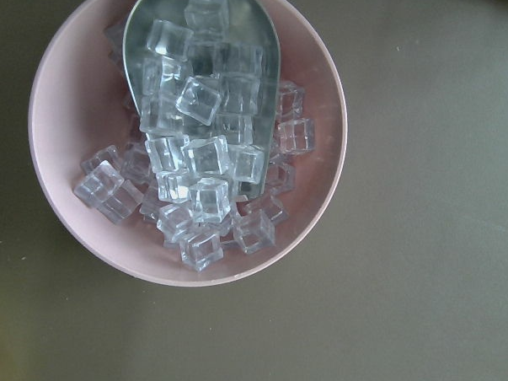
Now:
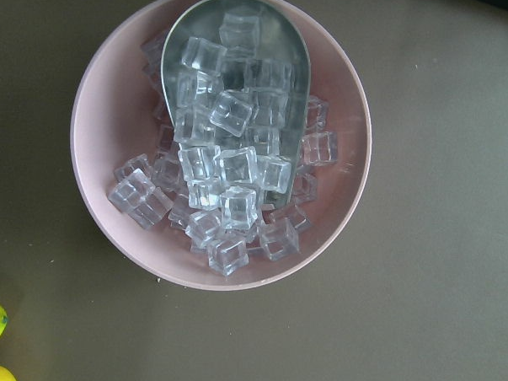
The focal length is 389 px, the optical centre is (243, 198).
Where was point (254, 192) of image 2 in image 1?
[225, 183]
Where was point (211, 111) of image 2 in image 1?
[177, 99]
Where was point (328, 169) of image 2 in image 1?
[306, 158]
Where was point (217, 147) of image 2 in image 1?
[186, 137]
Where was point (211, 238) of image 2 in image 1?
[183, 231]
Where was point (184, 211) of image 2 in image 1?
[155, 204]
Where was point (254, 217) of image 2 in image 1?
[227, 209]
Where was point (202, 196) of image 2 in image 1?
[171, 189]
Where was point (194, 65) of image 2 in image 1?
[158, 50]
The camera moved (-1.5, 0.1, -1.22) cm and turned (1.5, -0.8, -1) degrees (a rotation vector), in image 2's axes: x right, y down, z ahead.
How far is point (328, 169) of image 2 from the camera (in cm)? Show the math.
Same point in image 1: (306, 158)
Lens distortion: small
Corrected for the turn = (306, 158) rotated by (-1.5, 0.8, 1) degrees = (312, 169)
Shift in x = 312 − 328 = -16 px
Pixels from centre = 312 − 243 = 69 px
Depth = (focal length × move right − pixels from centre × move ahead) / shift = (389 × (-1.5) − 69 × (-1.22)) / (-16) = (-583.5 − (-84.18)) / (-16) = -499.32 / (-16) = 31.2 cm
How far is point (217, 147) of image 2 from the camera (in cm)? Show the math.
Same point in image 1: (186, 137)
Lens distortion: small
Corrected for the turn = (186, 137) rotated by (-1.5, 0.8, 1) degrees = (193, 147)
Shift in x = 193 − 217 = -24 px
Pixels from centre = 193 − 243 = -50 px
Depth = (focal length × move right − pixels from centre × move ahead) / shift = (389 × (-1.5) − (-50) × (-1.22)) / (-24) = (-583.5 − 61) / (-24) = -644.5 / (-24) = 26.9 cm
